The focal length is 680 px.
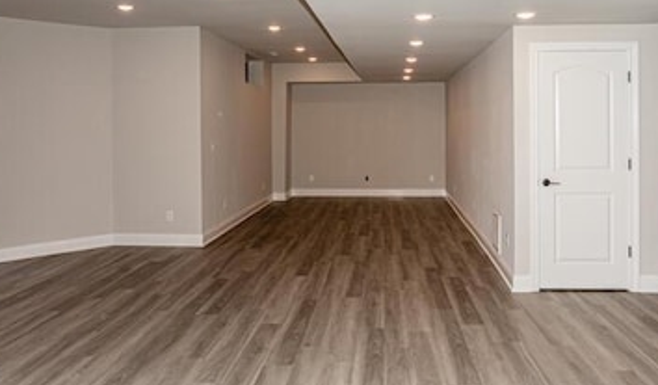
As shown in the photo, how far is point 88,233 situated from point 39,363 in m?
3.97

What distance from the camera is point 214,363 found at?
13.0 ft

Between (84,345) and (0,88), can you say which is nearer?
(84,345)

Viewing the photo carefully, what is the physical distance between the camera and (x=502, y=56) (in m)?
6.28

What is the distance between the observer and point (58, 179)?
24.7 ft

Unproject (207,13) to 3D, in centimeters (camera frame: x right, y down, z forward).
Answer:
(-119, -175, 666)

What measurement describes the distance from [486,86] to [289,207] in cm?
521

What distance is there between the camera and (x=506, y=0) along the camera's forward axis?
458cm

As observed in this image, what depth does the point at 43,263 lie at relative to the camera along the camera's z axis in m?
7.04

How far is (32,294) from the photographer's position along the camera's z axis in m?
5.72

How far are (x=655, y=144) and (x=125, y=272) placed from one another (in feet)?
16.2

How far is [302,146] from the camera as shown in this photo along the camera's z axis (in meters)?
13.8

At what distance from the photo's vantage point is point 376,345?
427 centimetres

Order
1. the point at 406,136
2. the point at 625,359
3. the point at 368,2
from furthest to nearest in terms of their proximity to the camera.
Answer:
1. the point at 406,136
2. the point at 368,2
3. the point at 625,359

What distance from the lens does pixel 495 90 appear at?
267 inches

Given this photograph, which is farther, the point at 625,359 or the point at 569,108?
the point at 569,108

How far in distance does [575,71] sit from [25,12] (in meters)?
5.20

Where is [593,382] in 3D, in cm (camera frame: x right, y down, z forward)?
(143, 102, 359)

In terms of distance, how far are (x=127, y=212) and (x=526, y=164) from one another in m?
4.63

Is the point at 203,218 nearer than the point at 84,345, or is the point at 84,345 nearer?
the point at 84,345

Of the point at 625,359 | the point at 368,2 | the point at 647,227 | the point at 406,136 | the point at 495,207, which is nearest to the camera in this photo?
the point at 625,359

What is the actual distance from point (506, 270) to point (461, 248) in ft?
5.52

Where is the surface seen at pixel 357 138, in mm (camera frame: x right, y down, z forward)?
(595, -1094, 13642)
